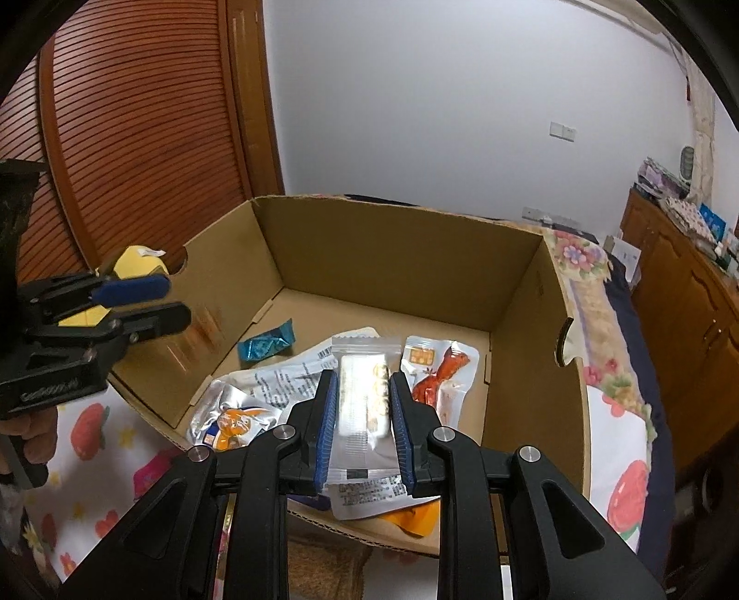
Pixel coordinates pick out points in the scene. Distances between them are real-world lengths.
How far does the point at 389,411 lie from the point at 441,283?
0.623 ft

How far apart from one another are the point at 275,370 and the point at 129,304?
13.9 cm

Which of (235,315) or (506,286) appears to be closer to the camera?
(506,286)

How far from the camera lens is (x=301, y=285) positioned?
0.346 m

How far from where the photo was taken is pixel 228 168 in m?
0.916

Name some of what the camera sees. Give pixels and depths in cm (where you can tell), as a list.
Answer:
- open cardboard box (407, 259): 27.0 cm
- blue candy wrapper (267, 346): 27.1 cm
- red chicken-foot packet (439, 379): 23.3 cm
- silver-orange pouch (231, 423): 20.2 cm
- slatted wooden door (139, 129)
- clear white snack packet (363, 402)

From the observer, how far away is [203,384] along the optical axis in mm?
249

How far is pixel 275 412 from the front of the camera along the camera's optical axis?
0.222 m

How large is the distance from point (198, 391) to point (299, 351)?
0.115 m

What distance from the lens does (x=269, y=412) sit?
0.221 meters

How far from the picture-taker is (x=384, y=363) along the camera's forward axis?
0.398 feet

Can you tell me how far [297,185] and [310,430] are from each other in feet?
7.593

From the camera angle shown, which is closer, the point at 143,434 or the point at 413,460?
the point at 413,460

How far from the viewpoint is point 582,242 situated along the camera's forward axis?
0.878 meters

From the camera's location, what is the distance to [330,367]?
246 mm

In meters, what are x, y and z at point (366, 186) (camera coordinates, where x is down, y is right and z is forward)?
(-0.862, 0.035, 1.926)

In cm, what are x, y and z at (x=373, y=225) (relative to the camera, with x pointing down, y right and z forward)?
(-7.6, 1.1, 26.2)

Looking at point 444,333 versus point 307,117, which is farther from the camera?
point 307,117
